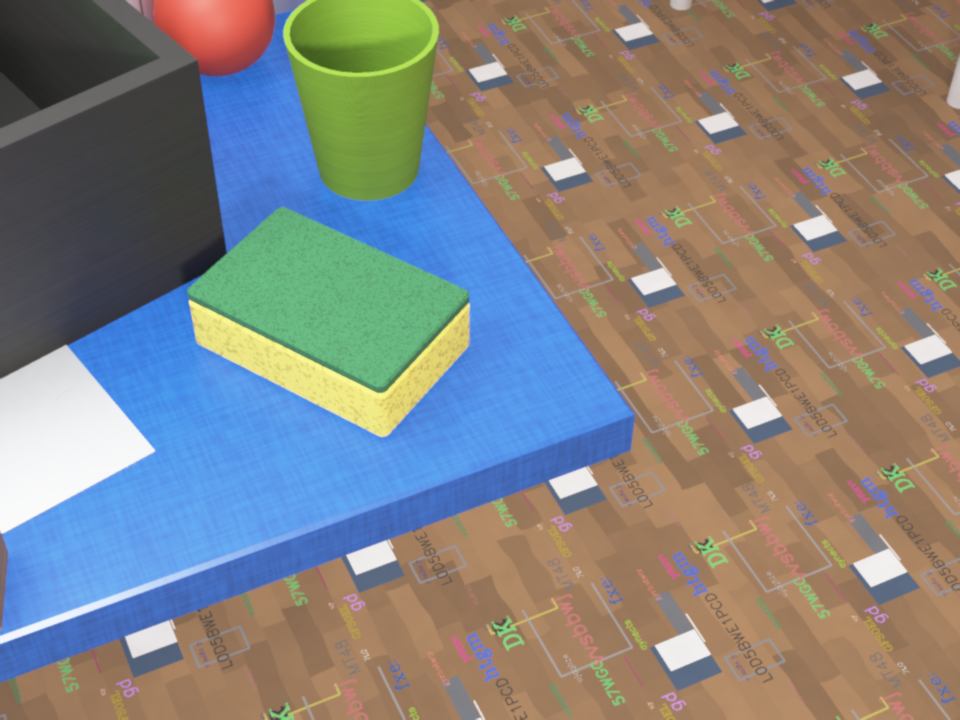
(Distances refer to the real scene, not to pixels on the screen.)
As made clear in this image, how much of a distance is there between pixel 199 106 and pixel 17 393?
154mm

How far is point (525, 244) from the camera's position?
1689mm

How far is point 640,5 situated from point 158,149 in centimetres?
141.7

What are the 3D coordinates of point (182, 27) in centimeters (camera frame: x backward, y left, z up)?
(-82.2, 15.9, 17.7)

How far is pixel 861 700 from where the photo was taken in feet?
4.265

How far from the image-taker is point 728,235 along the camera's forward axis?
1.702m

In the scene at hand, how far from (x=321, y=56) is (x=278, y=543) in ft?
0.884

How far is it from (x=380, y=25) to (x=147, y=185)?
0.527 ft

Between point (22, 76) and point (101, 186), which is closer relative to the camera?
point (101, 186)

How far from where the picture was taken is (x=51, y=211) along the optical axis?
0.666 m

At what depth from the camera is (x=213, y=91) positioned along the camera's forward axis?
0.854 metres

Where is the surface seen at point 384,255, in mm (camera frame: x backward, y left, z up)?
(-711, 44, 48)

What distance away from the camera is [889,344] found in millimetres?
1588

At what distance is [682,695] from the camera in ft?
4.271

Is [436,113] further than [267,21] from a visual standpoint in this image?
Yes

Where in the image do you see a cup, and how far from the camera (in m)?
[369, 107], 0.738 m

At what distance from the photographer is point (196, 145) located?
27.57 inches

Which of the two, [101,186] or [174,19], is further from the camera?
[174,19]
